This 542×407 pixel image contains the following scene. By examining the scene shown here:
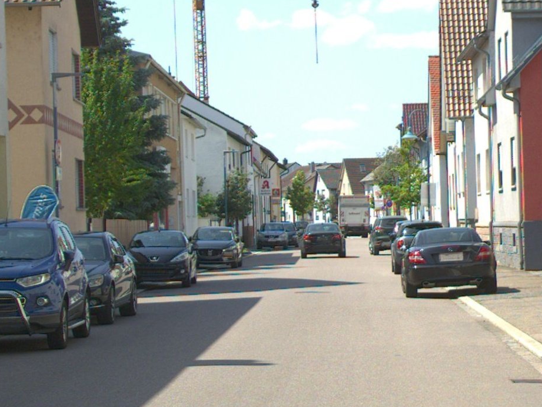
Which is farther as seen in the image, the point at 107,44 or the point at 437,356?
the point at 107,44

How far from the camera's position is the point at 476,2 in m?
75.7

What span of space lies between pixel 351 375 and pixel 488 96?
53399 mm

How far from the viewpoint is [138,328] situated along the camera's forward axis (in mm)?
29631

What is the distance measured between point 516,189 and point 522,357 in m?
37.5

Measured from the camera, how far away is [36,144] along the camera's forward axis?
45.4 meters

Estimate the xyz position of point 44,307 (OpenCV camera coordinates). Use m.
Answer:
(-2.75, 1.26, 24.60)

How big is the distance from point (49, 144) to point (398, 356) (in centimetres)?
2400

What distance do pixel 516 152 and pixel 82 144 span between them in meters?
15.0

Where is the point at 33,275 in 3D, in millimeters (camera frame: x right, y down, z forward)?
(-2883, 868, 24645)

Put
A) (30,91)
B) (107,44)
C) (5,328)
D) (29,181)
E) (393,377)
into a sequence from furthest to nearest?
(107,44) → (30,91) → (29,181) → (5,328) → (393,377)

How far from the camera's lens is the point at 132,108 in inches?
2646

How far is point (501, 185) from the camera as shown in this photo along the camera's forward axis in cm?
6528

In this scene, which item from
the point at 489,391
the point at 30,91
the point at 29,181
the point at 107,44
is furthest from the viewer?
the point at 107,44

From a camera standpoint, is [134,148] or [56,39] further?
[134,148]

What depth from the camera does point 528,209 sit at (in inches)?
2179

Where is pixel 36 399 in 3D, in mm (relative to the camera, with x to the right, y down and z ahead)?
(-2067, 1713, 17834)

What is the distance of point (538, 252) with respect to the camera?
169 ft

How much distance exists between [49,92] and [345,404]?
2973cm

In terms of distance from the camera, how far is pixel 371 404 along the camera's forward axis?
655 inches

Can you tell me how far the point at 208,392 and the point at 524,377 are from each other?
3392mm

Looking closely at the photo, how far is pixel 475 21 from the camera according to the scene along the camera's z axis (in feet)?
246

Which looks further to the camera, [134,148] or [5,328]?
[134,148]
